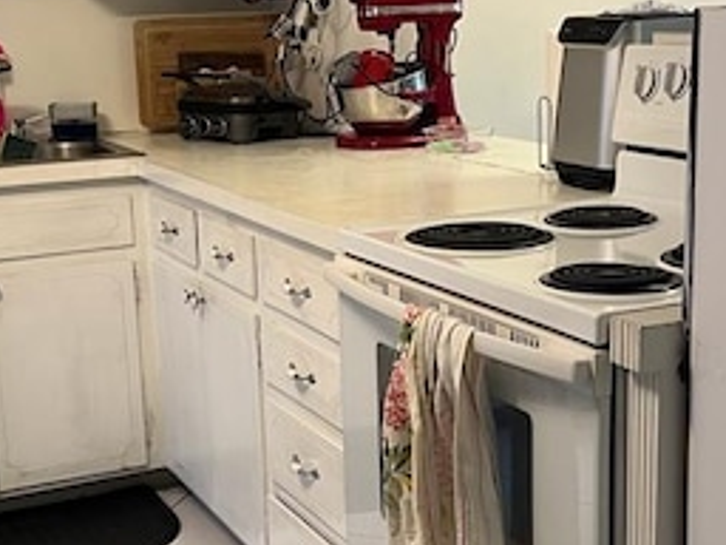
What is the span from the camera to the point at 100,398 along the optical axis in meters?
3.51

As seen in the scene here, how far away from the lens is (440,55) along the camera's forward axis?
3.33 meters

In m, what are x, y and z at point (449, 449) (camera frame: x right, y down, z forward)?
(0.12, 0.25, 1.84)

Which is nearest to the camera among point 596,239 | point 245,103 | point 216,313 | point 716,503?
point 716,503

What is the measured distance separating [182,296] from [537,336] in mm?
1702

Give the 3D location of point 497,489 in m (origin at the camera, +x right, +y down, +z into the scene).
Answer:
(0.19, 0.30, 1.83)

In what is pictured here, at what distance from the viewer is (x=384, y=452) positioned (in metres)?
2.02

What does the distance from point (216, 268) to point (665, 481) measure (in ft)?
5.18

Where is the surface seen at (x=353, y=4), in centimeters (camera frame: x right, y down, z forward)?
(-3, -70, 351)

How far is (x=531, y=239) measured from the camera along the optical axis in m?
2.06

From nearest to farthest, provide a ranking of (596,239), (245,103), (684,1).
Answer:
(596,239) → (245,103) → (684,1)

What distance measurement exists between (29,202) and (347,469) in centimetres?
141

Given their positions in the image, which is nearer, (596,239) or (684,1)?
(596,239)

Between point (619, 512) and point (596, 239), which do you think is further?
point (596, 239)

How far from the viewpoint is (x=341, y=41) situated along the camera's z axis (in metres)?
3.79

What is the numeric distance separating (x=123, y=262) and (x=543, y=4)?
255 cm

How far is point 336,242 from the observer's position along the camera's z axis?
90.9 inches

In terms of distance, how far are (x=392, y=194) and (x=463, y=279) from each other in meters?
0.81

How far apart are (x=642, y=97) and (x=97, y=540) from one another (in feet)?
6.05

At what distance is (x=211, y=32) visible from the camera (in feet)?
13.0

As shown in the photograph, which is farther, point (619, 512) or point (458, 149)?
point (458, 149)

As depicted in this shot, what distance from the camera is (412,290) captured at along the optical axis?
2.01 m

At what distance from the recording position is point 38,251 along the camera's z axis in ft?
11.1
